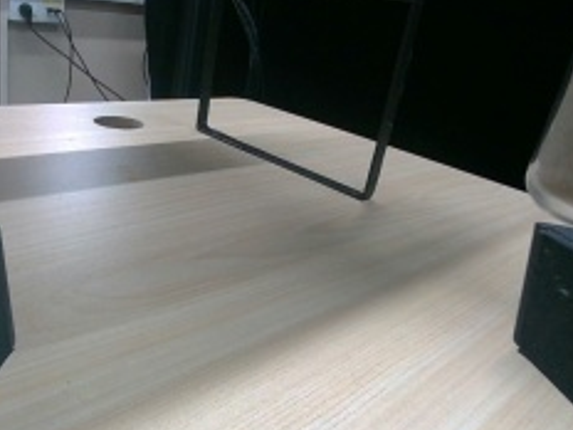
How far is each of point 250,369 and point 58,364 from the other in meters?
0.085

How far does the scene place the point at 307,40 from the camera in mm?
1474

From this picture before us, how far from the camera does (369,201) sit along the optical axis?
0.502 meters

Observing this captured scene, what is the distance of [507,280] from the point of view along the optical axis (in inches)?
15.33

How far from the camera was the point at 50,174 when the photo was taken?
0.428 m

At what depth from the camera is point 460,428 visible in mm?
238

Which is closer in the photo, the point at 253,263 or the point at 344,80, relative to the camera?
the point at 253,263

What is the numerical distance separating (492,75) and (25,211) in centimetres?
107.4

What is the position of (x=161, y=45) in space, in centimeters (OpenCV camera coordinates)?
(-39.7, -53.8, 165.9)

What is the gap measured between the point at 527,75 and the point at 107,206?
1.015 m

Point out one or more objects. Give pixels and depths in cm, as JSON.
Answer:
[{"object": "table", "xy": [216, 278], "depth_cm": 31.9}]

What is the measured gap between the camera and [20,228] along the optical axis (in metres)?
0.331

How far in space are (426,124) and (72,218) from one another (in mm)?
1069

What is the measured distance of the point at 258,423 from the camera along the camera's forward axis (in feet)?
0.708

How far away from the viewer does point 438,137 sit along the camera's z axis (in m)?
1.280

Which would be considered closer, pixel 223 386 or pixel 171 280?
pixel 223 386

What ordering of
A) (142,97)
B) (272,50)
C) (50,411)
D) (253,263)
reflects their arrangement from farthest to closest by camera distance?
1. (142,97)
2. (272,50)
3. (253,263)
4. (50,411)

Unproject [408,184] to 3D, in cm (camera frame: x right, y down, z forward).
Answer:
(12.6, -3.3, 58.5)
